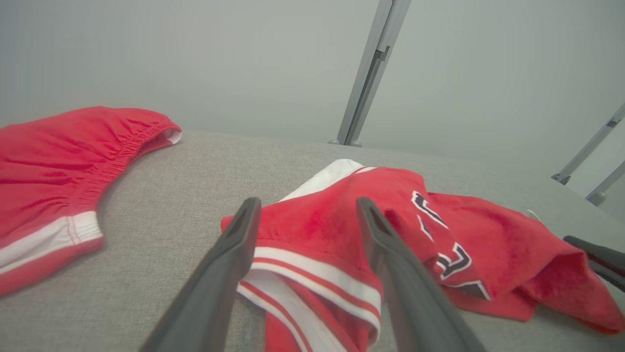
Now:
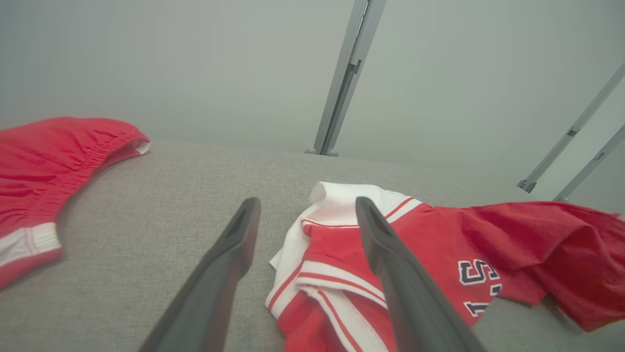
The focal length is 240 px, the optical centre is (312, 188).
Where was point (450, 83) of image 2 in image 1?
[483, 70]
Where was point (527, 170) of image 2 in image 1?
[561, 163]
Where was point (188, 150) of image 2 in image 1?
[218, 140]
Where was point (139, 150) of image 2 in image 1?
[172, 140]
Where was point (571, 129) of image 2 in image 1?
[611, 119]
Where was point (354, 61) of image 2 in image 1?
[382, 48]
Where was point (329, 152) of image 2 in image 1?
[353, 143]
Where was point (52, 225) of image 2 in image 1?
[92, 213]
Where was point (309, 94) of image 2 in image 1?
[334, 83]
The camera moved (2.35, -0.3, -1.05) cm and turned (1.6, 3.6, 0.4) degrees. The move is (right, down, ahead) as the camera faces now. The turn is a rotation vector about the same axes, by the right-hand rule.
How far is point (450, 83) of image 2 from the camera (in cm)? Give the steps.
In image 1: (483, 70)
Lens distortion: small
Corrected for the turn = (483, 70) rotated by (-1.6, -3.6, -0.4) degrees = (458, 82)
Parallax in x = 458 - 450 = 8 px, too small to triangulate
Estimated depth ≈ 68.3 cm
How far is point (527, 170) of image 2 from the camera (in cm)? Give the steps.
In image 1: (561, 163)
Lens distortion: too large to triangulate
Estimated depth ≈ 100.7 cm
